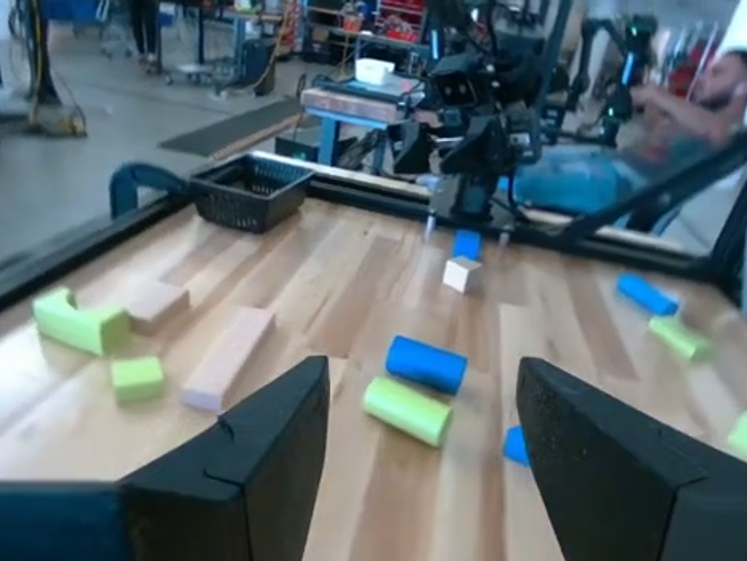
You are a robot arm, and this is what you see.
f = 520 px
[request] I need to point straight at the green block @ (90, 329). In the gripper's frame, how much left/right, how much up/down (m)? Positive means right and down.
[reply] -0.231, 0.101
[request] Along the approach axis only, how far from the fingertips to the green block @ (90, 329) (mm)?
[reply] 255
